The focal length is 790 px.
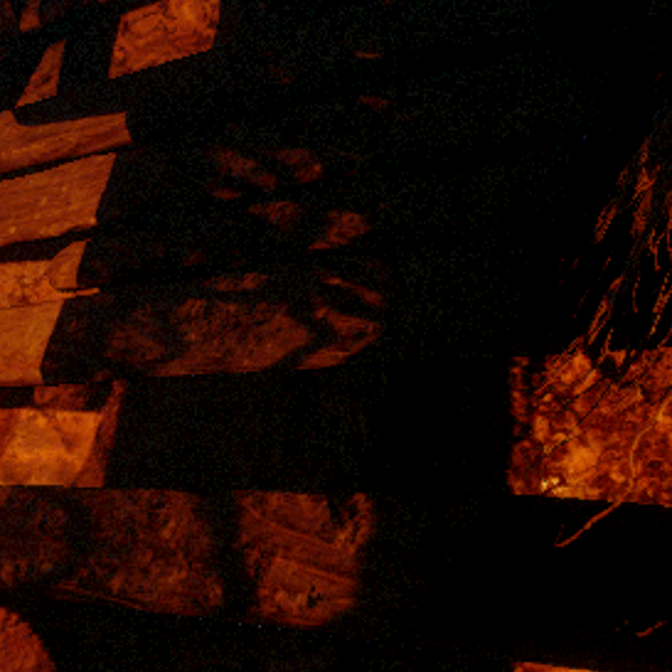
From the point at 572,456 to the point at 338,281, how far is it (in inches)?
25.5

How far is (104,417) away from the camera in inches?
78.5

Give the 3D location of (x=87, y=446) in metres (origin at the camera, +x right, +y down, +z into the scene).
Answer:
(-0.65, 0.29, 1.94)

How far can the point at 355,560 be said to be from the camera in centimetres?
130

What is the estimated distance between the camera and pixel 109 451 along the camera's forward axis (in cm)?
194

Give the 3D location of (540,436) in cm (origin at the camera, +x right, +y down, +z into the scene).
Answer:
(43, 24, 184)

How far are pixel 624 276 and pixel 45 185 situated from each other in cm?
171

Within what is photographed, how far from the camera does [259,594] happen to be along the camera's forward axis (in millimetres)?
1311

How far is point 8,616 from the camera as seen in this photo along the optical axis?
5.36ft

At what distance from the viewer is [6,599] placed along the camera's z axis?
1656 millimetres

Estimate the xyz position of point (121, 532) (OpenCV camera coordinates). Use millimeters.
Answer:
(-427, 391, 1469)

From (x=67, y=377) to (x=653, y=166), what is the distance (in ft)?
4.20

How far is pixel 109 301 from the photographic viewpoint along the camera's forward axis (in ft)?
6.16

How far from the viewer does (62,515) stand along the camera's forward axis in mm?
1539

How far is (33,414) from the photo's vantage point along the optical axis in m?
2.00

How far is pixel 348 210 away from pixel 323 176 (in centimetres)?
14
